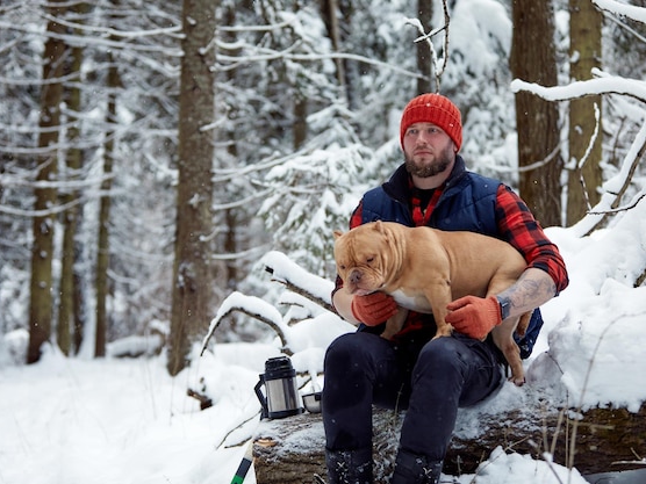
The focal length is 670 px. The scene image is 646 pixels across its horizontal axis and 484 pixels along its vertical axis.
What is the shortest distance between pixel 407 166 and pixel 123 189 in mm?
14461

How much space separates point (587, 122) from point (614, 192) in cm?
313

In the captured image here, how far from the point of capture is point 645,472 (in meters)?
3.16

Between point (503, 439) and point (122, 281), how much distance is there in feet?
56.9

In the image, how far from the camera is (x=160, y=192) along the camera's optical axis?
18884mm

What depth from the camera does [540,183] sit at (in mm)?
7029

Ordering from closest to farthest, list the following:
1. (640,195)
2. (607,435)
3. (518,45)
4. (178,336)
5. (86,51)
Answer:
(607,435)
(640,195)
(518,45)
(178,336)
(86,51)

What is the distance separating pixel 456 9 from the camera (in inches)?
438

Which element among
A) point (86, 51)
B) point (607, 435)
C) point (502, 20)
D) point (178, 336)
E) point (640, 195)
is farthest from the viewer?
point (86, 51)

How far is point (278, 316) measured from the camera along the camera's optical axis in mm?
4991

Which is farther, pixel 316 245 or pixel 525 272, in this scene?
pixel 316 245

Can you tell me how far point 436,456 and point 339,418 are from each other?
1.46ft

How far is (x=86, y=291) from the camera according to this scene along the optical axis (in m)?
18.2

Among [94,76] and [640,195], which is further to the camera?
[94,76]

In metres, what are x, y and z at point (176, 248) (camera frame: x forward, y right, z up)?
(8.90, -1.96, -0.09)

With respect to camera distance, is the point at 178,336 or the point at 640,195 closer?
the point at 640,195

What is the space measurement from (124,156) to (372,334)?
14.2 m

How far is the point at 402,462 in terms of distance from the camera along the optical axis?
2.73 meters

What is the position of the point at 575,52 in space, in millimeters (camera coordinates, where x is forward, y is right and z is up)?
(7612, 2852, 2138)

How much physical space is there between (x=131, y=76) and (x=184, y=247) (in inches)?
304

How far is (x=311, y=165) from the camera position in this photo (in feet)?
29.3

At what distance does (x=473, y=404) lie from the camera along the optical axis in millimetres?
3142

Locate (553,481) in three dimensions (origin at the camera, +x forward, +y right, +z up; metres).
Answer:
(2.83, 0.97, -1.00)
